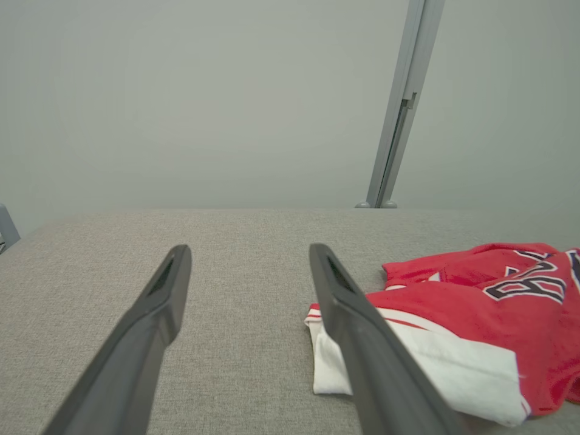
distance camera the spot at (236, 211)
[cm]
45.5 cm
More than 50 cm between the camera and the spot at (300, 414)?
no
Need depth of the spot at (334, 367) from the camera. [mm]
212 mm
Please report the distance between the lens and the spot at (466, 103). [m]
0.714 m
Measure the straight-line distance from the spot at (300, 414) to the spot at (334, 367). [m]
0.040 m
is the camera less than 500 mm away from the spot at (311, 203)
no
